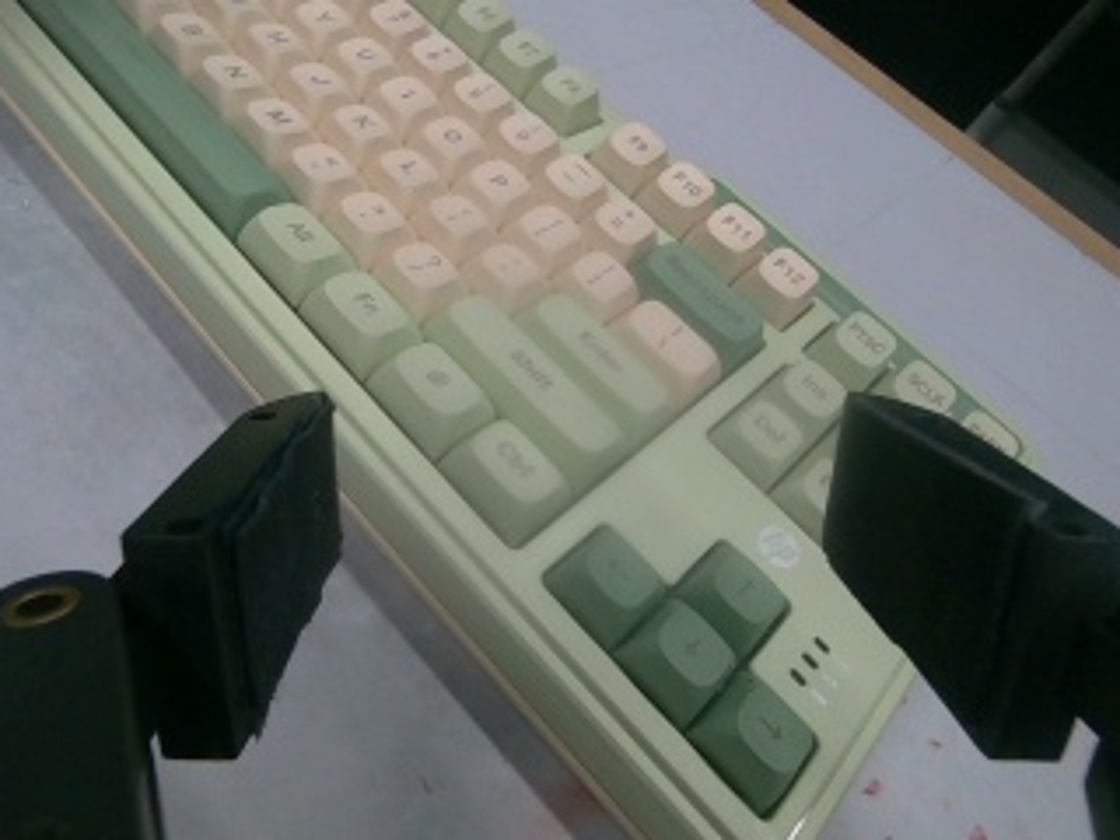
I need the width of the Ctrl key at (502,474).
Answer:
~2.2 centimeters
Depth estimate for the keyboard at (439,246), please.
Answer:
~18.3 centimeters
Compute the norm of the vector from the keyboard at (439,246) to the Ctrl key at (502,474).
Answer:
~6.5 centimeters
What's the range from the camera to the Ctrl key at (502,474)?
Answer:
~14.9 centimeters
